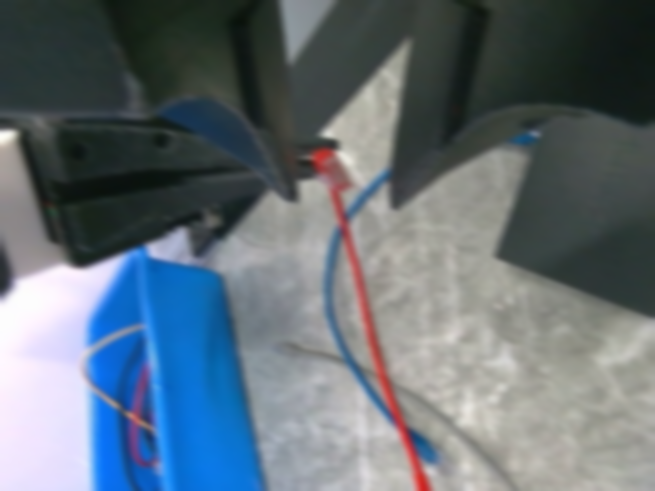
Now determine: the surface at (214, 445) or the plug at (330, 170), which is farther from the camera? surface at (214, 445)
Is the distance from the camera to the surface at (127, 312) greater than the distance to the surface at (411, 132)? Yes.
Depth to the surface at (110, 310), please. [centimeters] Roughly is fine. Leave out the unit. 66
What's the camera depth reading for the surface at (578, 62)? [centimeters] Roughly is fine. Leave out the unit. 4
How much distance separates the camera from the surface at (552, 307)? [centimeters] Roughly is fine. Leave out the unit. 26
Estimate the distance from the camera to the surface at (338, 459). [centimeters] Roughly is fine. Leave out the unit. 40
